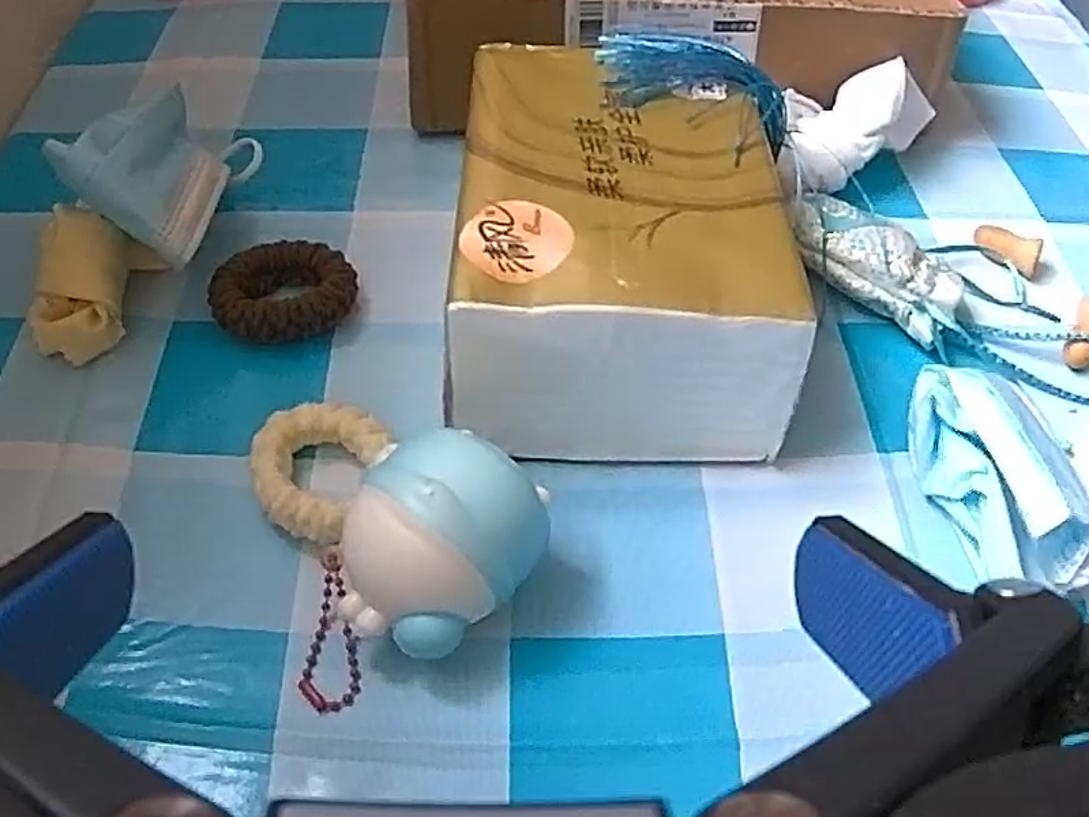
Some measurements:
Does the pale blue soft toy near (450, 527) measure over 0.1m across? no
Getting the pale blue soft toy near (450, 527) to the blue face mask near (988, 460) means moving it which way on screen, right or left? right
